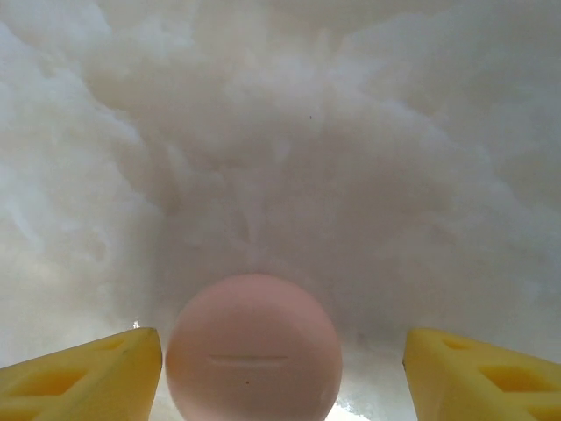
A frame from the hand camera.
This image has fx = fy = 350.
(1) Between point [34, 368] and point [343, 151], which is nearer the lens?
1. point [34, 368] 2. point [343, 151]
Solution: 1
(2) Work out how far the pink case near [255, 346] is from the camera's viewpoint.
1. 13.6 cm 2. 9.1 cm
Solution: 2
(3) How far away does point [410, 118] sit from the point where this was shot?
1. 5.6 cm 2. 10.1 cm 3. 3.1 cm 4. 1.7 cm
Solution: 2
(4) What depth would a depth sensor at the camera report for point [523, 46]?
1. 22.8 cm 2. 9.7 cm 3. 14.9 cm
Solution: 2
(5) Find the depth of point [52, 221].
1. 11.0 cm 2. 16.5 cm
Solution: 1
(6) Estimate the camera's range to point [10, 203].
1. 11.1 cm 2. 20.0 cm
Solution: 1
